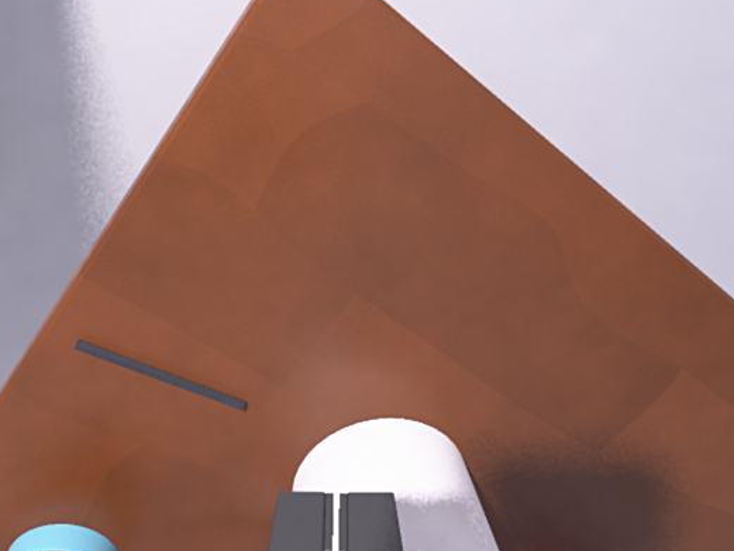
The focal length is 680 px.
1. I'm checking: the mug at (428, 529) further than 12cm from the camera?
(A) Yes
(B) No
A
2. How far from the mug at (428, 529) is the point at (289, 121)?
(A) 32.8cm
(B) 22.2cm
(C) 15.0cm
C
3. If you stretched a string from the point at (578, 176) straight to the point at (707, 37), how long would it be?
(A) 48.7cm
(B) 106.1cm
B
4. I need to know which of the point at (468, 197) and the point at (707, 37) is farther from the camera.
(A) the point at (468, 197)
(B) the point at (707, 37)
B
